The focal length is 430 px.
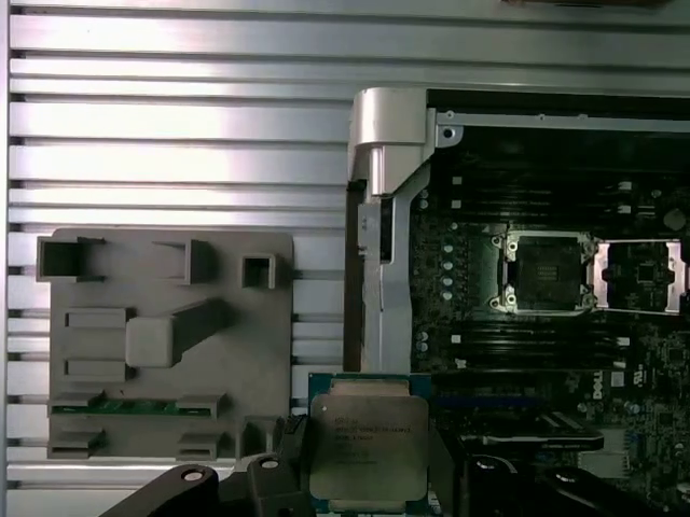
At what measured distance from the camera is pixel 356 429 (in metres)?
0.151

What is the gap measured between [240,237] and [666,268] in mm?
356

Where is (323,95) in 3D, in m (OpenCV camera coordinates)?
(-0.018, -0.155, 0.391)

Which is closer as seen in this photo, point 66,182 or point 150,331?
point 150,331

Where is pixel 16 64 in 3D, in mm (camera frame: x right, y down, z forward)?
(-299, -183, 386)

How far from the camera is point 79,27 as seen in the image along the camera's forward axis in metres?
0.386

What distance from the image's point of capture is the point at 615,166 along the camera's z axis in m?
0.343

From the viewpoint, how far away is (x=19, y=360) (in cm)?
38.9

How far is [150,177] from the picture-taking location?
1.276 feet

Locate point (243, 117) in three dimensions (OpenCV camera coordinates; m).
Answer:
(-0.092, -0.134, 0.389)

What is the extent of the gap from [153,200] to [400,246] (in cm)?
25.9

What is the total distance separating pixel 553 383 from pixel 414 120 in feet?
0.929

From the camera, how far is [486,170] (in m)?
0.373

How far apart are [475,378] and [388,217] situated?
207 millimetres

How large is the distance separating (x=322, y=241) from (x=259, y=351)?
4.53 inches

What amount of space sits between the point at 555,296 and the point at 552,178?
105mm

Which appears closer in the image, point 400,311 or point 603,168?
point 400,311

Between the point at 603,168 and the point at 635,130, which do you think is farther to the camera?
the point at 603,168

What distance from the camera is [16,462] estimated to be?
0.389 metres

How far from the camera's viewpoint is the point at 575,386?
1.247 ft

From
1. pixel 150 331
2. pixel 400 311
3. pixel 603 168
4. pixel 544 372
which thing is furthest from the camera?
pixel 544 372

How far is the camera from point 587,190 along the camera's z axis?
14.78 inches

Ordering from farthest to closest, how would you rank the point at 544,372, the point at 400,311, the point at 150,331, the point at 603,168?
the point at 544,372
the point at 603,168
the point at 150,331
the point at 400,311
